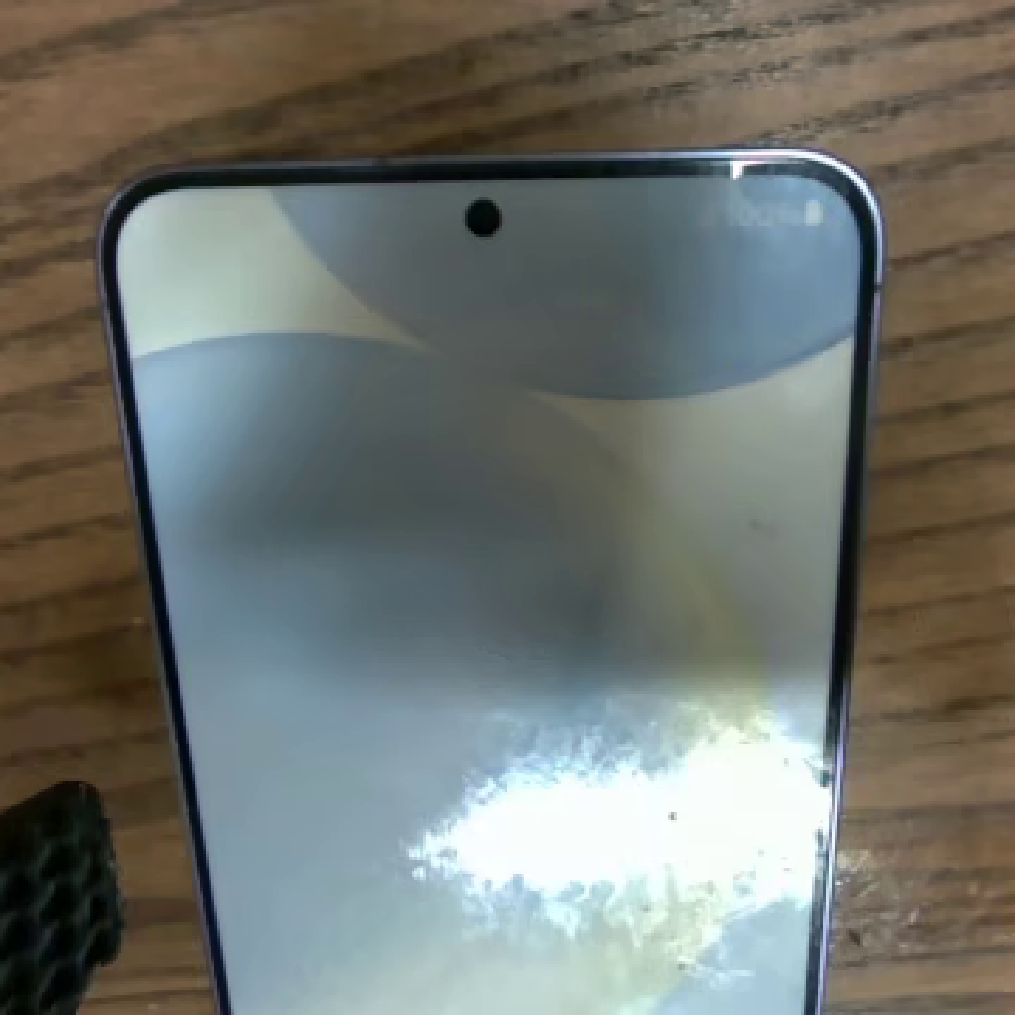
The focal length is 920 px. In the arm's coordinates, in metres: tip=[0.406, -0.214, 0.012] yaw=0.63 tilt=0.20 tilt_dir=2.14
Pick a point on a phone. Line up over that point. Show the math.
Phone: pixel (491, 370)
Going straight down, the gripper lands at: (545, 779)
Offset right in the picture: about -0.006 m
Offset up in the picture: about 0.046 m
Picture right, in the arm's axes = (cos(yaw), sin(yaw)) = (cos(0.63), sin(0.63)) = (0.808, 0.589)
Picture up, in the arm's axes = (-sin(yaw), cos(yaw)) = (-0.589, 0.808)
Move = offset right * picture right + offset up * picture up = -0.006 * (0.808, 0.589) + 0.046 * (-0.589, 0.808) = (-0.032, 0.034) m
Goal = tip + move = (0.406, -0.214) + (-0.032, 0.034) = (0.374, -0.180) m
Length of the move = sqrt((-0.032)^2 + 0.034^2) = 0.047 m
Lined up before the move (within 0.02 m)? 0.047 >= 0.02, so no
